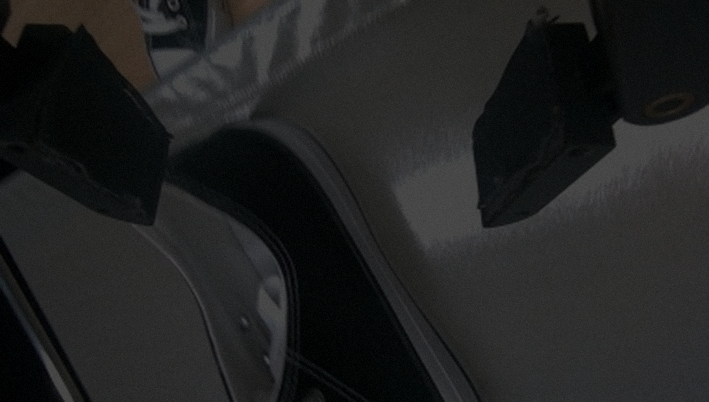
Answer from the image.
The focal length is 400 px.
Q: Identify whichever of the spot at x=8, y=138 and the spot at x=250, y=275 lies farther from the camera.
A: That would be the spot at x=250, y=275.
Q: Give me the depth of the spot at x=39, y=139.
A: Depth: 0.066 metres.
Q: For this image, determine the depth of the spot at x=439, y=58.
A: Depth: 0.333 metres.
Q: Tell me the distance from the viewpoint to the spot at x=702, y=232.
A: 0.303 metres or so.
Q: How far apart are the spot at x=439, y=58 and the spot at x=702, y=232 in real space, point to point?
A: They're about 0.237 metres apart.
